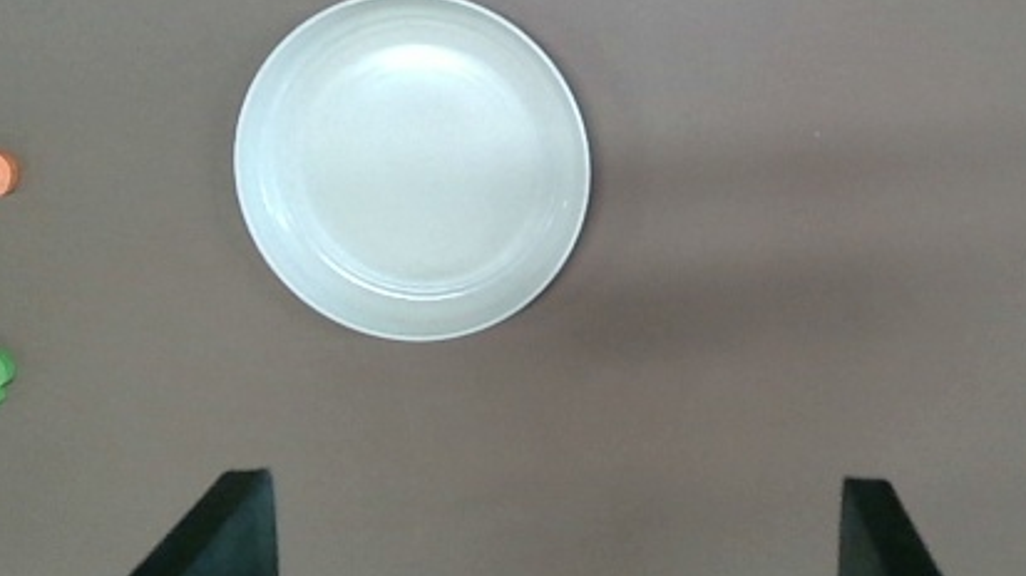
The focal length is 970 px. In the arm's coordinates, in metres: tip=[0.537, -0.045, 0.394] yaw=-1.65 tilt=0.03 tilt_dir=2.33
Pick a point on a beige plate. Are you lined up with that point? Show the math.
Beige plate: at (413, 165)
Going straight down, the gripper lands at: (619, 155)
Error right in the image ≈ -0.118 m
Error up in the image ≈ -0.004 m
Image right, in the arm's axes = (cos(yaw), sin(yaw)) = (cos(-1.65), sin(-1.65)) = (-0.079, -0.997)
Image up, in the arm's axes = (-sin(yaw), cos(yaw)) = (0.997, -0.079)
Move = error right · image right + error up · image up = -0.118 · (-0.079, -0.997) + (-0.004) · (0.997, -0.079) = (0.005, 0.118) m
Target = tip + move = (0.537, -0.045) + (0.005, 0.118) = (0.542, 0.073) m
Length of the move = √(0.005² + 0.118²) = 0.118 m
Lined up (within 0.02 m)? 0.118 ≥ 0.02, so no
